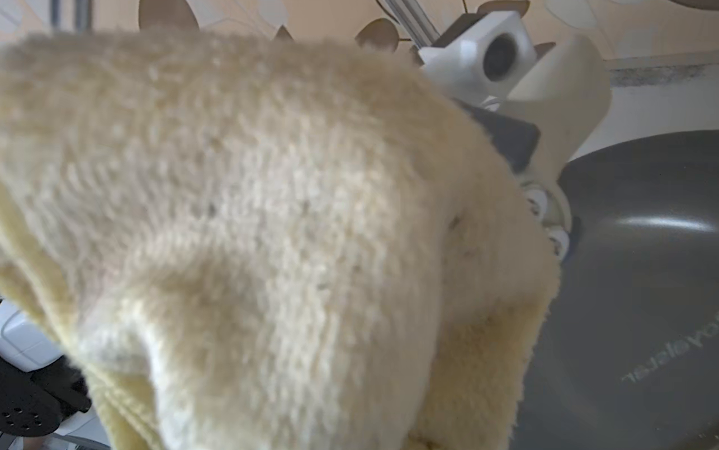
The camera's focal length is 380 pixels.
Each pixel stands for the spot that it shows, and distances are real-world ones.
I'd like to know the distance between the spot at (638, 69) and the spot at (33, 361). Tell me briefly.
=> ~74 cm
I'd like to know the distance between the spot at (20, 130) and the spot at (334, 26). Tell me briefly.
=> ~77 cm
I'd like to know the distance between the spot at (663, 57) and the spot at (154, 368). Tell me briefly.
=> ~66 cm
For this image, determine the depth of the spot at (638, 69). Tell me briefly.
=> 56 cm or so.
